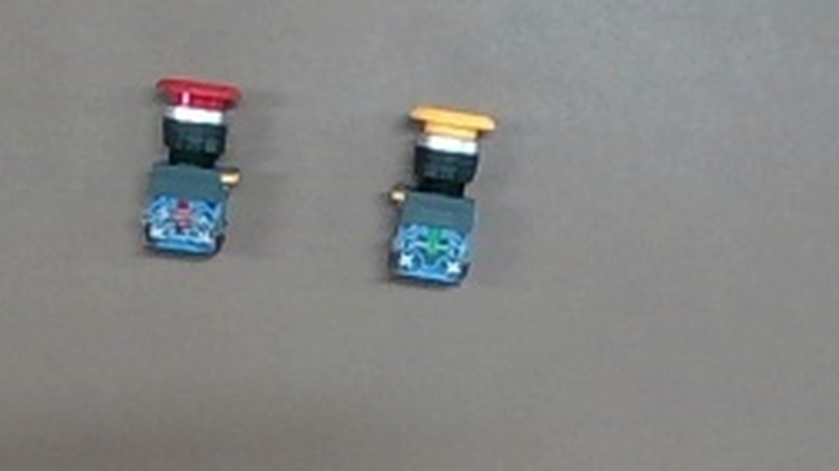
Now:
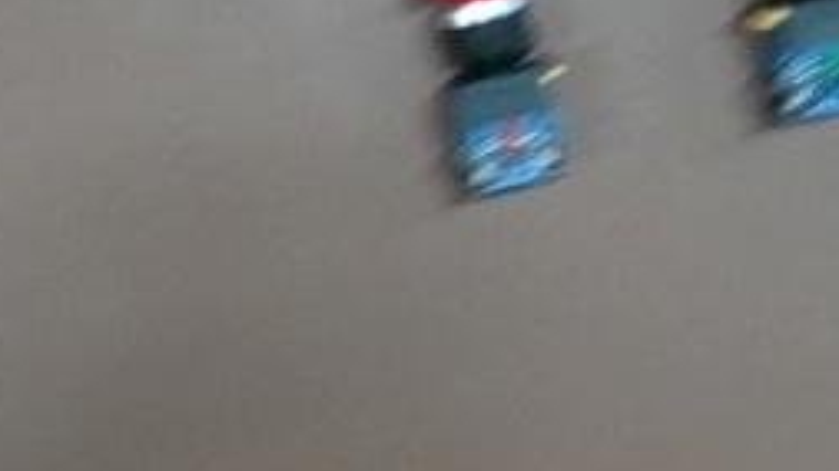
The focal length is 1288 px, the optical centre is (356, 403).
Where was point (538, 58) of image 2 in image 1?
[225, 164]
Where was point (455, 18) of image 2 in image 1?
[175, 113]
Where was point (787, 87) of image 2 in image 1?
[399, 250]
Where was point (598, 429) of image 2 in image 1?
[199, 467]
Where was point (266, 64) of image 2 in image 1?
[38, 102]
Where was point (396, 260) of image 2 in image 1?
[86, 279]
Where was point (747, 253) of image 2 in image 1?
[350, 371]
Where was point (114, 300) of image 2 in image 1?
out of view
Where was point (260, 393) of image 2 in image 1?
out of view
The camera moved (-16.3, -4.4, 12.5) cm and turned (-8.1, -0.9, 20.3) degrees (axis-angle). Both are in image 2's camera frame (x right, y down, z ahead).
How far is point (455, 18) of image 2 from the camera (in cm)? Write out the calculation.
Match in image 1: (175, 113)
Lens distortion: small
Without the rotation = (175, 113) rotated by (8.1, 0.9, -20.3) degrees = (63, 1)
Shift in x = 63 - 455 = -392 px
Pixels from centre = 63 - 356 = -293 px
Depth = (focal length × move right - pixels from centre × move ahead) / shift = (1288 × (-16.3) - (-293) × 12.5) / (-392) = (-20994.4 - (-3662.5)) / (-392) = -17331.9 / (-392) = 44.2 cm
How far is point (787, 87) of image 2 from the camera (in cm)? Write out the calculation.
Match in image 1: (399, 250)
Lens distortion: small
Without the rotation = (399, 250) rotated by (8.1, 0.9, -20.3) degrees = (330, 55)
Shift in x = 330 - 787 = -457 px
Pixels from centre = 330 - 356 = -26 px
Depth = (focal length × move right - pixels from centre × move ahead) / shift = (1288 × (-16.3) - (-26) × 12.5) / (-457) = (-20994.4 - (-325)) / (-457) = -20669.4 / (-457) = 45.2 cm
